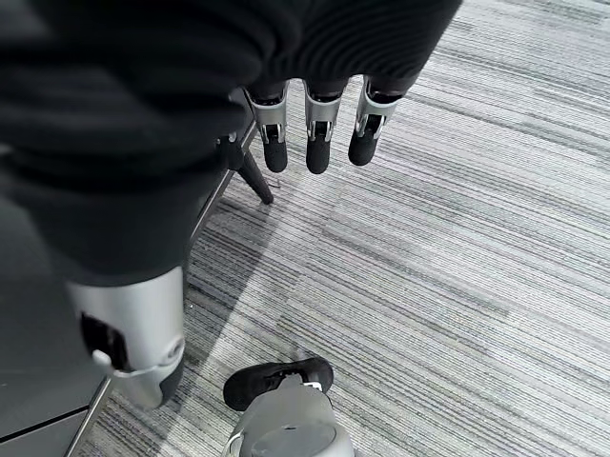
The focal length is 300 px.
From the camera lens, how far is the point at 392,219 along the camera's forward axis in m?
0.580

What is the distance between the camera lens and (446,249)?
55.0 cm

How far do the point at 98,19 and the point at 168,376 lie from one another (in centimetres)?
8.2

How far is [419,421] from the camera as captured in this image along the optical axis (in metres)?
0.491

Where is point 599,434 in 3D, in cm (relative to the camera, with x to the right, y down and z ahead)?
(47.6, 29.8, 44.8)

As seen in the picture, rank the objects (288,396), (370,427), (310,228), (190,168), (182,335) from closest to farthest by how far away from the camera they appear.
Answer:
(190,168), (182,335), (288,396), (370,427), (310,228)

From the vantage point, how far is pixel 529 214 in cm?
54.0

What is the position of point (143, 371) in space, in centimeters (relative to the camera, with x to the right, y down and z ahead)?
(-3.8, 3.3, 7.7)

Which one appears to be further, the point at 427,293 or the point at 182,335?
the point at 427,293

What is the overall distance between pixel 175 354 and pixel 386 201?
0.565 meters

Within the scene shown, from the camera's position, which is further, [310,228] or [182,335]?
[310,228]

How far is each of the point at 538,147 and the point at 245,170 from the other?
546 mm

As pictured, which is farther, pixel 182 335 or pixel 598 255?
pixel 598 255

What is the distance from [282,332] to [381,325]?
0.179 metres

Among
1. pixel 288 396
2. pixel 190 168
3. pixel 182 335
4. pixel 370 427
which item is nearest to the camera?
pixel 190 168

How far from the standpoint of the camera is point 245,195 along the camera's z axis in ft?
2.110

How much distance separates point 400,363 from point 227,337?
12.38 inches

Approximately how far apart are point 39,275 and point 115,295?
200mm

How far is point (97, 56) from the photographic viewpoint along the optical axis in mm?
44

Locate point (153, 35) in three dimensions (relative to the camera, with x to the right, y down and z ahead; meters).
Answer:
(-0.020, -0.031, 0.045)

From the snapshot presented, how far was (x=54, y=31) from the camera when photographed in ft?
0.133

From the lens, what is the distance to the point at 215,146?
0.067m

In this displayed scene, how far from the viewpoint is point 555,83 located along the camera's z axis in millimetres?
582
